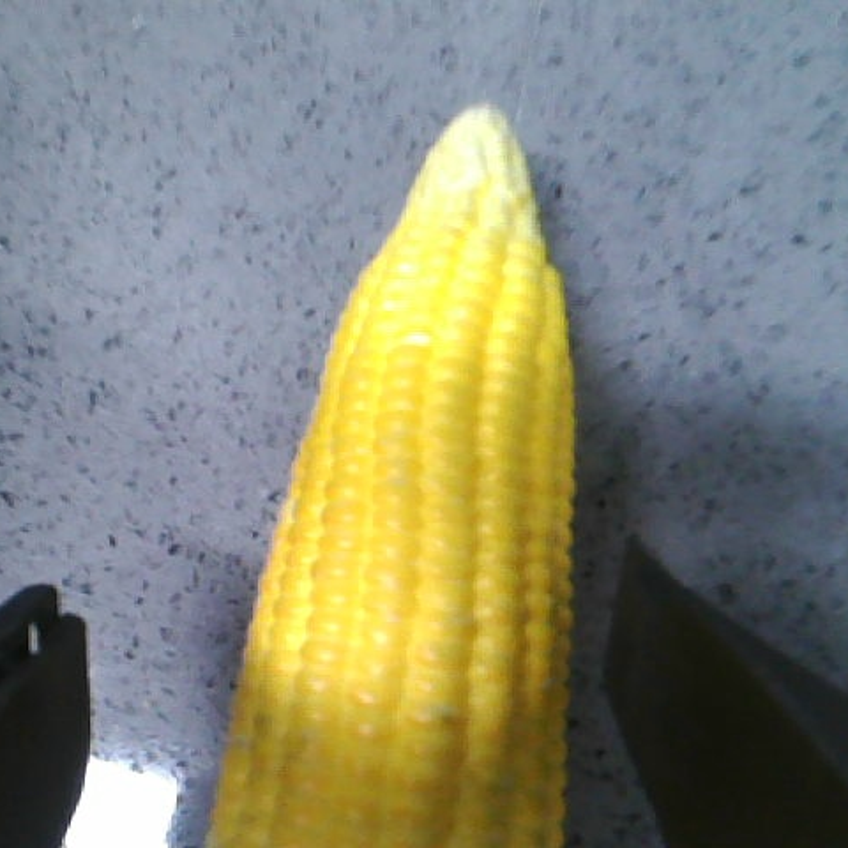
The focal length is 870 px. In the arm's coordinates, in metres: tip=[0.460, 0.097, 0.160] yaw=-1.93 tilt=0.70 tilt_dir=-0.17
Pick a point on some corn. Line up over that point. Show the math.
Corn: at (398, 711)
Spot straight below the gripper: (349, 643)
Offset right in the image: about 0.007 m
Offset up in the image: about -0.009 m
Image right, in the arm's axes = (cos(yaw), sin(yaw)) = (cos(-1.93), sin(-1.93)) = (-0.352, -0.936)
Image up, in the arm's axes = (-sin(yaw), cos(yaw)) = (0.936, -0.352)
Move = offset right * image right + offset up * image up = 0.007 * (-0.352, -0.936) + (-0.009) * (0.936, -0.352) = (-0.011, -0.003) m
New position = tip + move = (0.460, 0.097) + (-0.011, -0.003) = (0.449, 0.094) m
Distance to move = sqrt((-0.011)^2 + (-0.003)^2) = 0.011 m
Lined up before the move (within 0.02 m)? 0.011 < 0.02, so yes
